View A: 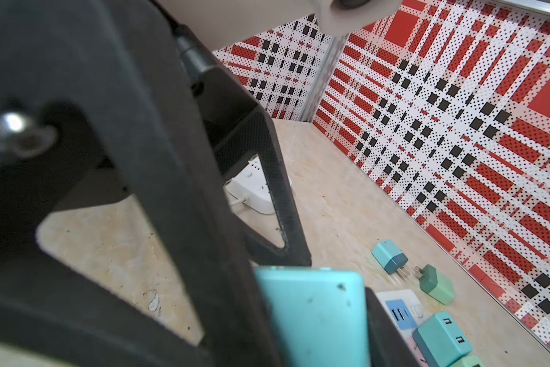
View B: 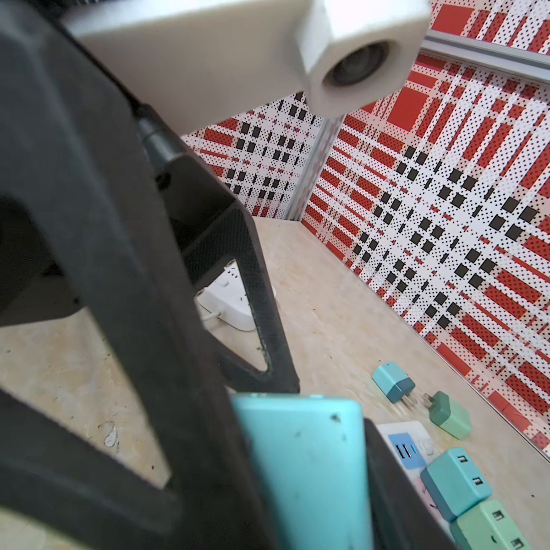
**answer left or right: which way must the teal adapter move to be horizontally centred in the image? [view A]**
left

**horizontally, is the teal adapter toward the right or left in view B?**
right

